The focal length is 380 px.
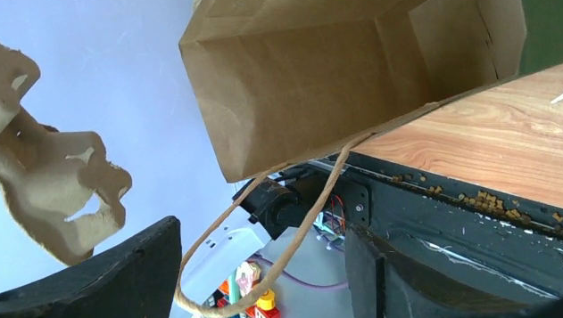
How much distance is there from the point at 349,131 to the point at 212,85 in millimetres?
130

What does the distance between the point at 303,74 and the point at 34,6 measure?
0.513 m

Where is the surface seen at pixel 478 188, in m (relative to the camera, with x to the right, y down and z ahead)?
(0.219, 0.033, 0.424)

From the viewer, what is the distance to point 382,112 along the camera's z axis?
14.87 inches

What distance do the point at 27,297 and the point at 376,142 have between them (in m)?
0.486

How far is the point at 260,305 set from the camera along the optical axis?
911mm

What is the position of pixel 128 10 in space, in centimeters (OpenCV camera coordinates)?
(-27.0, -26.3, 68.2)

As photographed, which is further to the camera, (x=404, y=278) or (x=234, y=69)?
(x=234, y=69)

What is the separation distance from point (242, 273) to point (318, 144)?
725 mm

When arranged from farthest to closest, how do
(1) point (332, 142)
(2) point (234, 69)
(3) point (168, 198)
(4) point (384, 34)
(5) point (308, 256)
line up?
(3) point (168, 198) → (5) point (308, 256) → (4) point (384, 34) → (1) point (332, 142) → (2) point (234, 69)

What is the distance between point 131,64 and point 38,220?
51.0 centimetres

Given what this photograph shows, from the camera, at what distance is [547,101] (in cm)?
34.2

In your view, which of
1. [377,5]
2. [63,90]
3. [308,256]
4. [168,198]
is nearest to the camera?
[377,5]

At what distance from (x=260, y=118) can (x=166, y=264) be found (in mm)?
188

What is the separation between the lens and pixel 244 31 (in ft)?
0.978

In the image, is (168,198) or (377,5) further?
(168,198)

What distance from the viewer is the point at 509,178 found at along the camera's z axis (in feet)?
1.276

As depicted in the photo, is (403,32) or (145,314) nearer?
(145,314)

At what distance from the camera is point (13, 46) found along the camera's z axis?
0.593 m

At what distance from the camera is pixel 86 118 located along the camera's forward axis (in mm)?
677

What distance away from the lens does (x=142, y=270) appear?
0.336ft

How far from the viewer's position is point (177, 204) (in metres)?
0.821

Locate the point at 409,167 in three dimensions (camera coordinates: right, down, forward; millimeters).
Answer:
(165, 12, 492)
